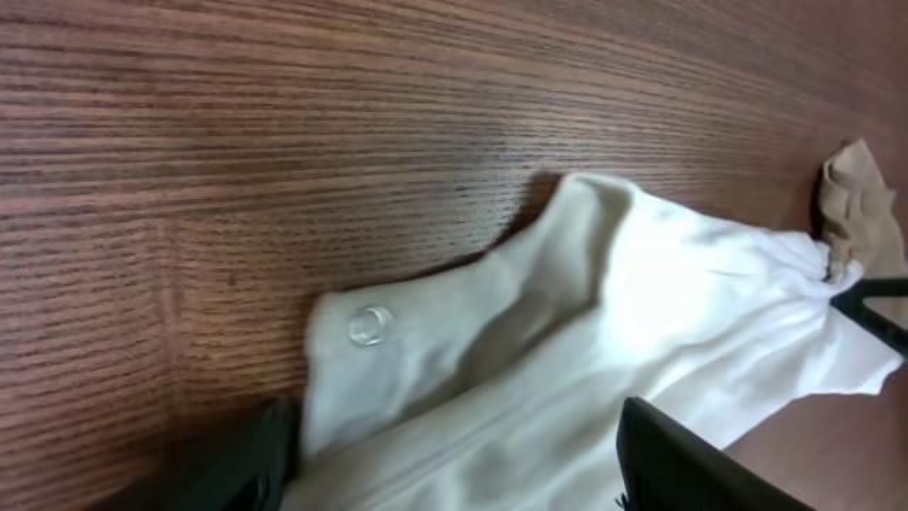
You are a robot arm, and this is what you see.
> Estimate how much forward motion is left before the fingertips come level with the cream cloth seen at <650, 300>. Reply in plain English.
Estimated 70 mm.
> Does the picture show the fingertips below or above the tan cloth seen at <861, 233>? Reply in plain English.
In the picture, the fingertips are below the tan cloth seen at <861, 233>.
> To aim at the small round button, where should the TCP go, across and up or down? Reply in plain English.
You'd go 19 mm left and 12 mm up.
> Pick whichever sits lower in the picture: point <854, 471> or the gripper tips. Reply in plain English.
In the picture, point <854, 471> appears lower than the gripper tips.
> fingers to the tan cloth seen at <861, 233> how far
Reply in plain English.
It measures 305 mm.
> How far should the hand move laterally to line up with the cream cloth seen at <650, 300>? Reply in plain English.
Roughly 70 mm right for the cream cloth seen at <650, 300>.
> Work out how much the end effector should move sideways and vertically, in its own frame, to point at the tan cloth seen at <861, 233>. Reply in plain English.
To center the tan cloth seen at <861, 233> on the tool axis, the gripper moves 243 mm right and 35 mm down.
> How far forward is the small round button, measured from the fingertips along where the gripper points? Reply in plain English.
19 mm.
